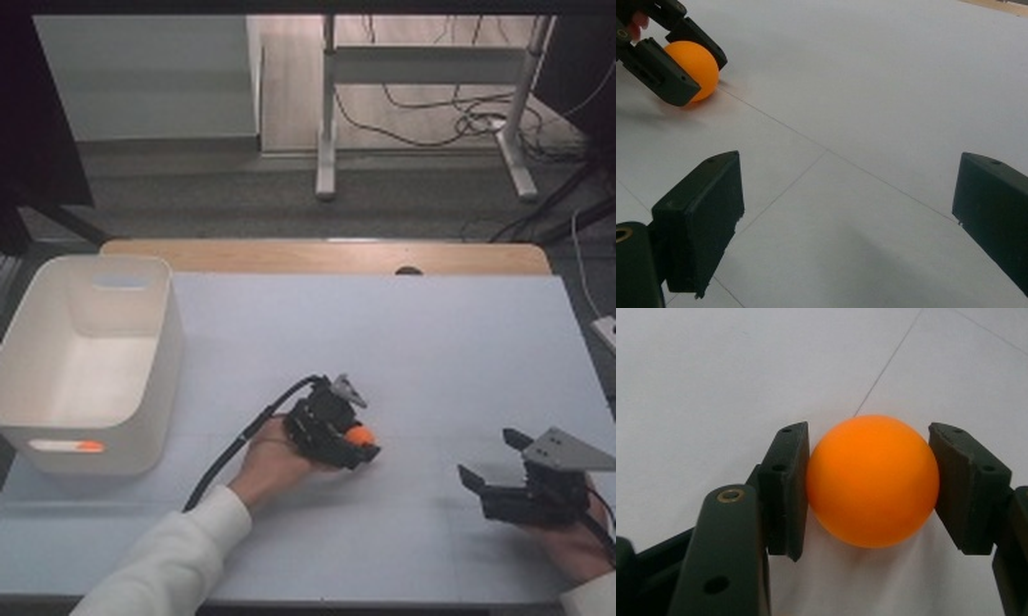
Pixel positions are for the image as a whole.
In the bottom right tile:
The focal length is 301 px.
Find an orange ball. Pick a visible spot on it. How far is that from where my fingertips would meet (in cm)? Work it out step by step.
Where the fingertips would meet: pixel (862, 461), depth ≈ 10.8 cm
Orange ball: pixel (872, 481), depth ≈ 6.9 cm
Forward = object depth - fingertip depth = 6.9 - 10.8 = -3.9 cm
Right of the fingertips ≈ 0.1 cm
Down from the fingertips ≈ 0.6 cm
Total distance = sqrt(forward^2 + right^2 + down^2) = sqrt((-3.9)^2 + 0.1^2 + 0.6^2) = 3.9 cm
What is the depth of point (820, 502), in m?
0.08
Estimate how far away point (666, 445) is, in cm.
10.6
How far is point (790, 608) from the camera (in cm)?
9.8
